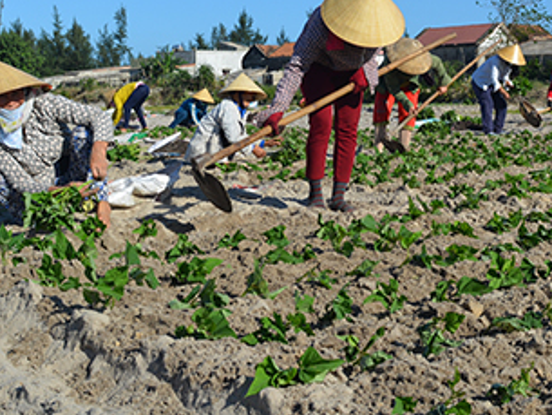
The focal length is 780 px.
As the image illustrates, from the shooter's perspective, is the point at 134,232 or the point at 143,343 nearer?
the point at 143,343

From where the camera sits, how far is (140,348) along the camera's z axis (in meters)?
3.25

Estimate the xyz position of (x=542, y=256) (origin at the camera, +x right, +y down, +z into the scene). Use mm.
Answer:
(1568, 287, 4526)

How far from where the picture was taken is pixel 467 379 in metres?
2.76

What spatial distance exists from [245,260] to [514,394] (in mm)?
2288

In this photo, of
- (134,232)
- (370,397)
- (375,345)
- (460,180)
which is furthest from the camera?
(460,180)

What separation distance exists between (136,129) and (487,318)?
41.5ft

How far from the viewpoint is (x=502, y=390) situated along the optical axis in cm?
257

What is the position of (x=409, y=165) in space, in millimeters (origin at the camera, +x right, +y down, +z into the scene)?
(1511, -470, 8660)

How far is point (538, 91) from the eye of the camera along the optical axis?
28059mm

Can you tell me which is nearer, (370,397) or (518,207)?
(370,397)

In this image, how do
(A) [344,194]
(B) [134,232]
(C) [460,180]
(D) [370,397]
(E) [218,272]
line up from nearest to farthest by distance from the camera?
(D) [370,397], (E) [218,272], (B) [134,232], (A) [344,194], (C) [460,180]

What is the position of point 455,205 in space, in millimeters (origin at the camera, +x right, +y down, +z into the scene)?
(1448, -16, 6208)

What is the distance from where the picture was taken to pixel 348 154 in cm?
606

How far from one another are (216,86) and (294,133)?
24386 mm

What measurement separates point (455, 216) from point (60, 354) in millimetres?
3253

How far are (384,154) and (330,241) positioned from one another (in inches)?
184

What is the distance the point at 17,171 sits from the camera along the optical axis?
544 cm

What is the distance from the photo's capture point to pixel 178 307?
3.58 meters

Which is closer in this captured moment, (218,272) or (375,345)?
(375,345)

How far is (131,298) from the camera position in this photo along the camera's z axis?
3918 mm

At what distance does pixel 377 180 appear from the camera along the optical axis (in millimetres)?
7588

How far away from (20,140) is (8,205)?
2.05ft
